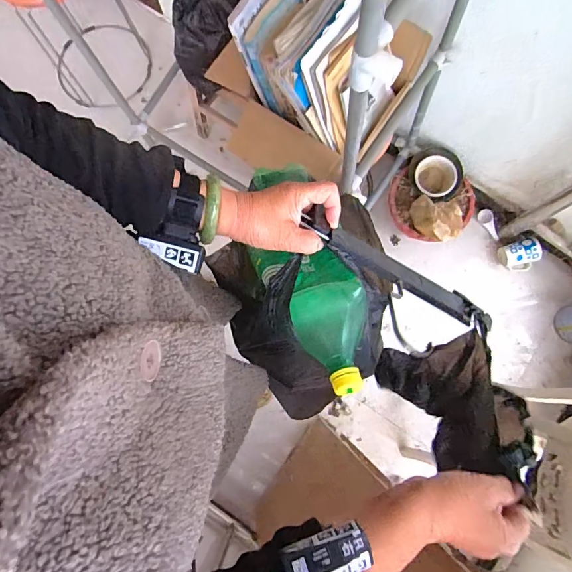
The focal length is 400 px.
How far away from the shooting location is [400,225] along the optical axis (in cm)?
121.4

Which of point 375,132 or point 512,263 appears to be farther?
point 512,263

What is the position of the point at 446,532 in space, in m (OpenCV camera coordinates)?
(0.144, 0.220, 0.358)

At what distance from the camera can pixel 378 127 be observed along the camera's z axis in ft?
2.841

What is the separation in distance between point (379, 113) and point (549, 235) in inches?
27.97

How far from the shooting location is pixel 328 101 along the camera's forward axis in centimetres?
77.0

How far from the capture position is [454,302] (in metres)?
0.498

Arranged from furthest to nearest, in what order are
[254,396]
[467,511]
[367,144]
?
1. [367,144]
2. [254,396]
3. [467,511]

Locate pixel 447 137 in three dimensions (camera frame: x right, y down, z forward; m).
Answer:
(0.474, -0.437, 1.178)

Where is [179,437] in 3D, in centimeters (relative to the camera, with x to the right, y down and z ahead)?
(-6.2, 8.8, 23.3)

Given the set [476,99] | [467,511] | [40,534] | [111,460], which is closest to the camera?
[40,534]

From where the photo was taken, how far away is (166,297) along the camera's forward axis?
277 millimetres

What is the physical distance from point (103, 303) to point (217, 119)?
1.273 meters

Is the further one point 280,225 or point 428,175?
point 428,175

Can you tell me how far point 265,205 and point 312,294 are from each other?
10.7 cm

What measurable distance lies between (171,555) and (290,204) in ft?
1.056

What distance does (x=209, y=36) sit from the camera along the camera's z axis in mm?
967

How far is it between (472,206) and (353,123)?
780 millimetres

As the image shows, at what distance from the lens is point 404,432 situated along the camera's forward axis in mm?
1224

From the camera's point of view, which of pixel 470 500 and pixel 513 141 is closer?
pixel 470 500

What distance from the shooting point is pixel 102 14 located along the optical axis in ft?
4.822

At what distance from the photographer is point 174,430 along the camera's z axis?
23.1 cm

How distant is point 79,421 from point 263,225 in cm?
28.8
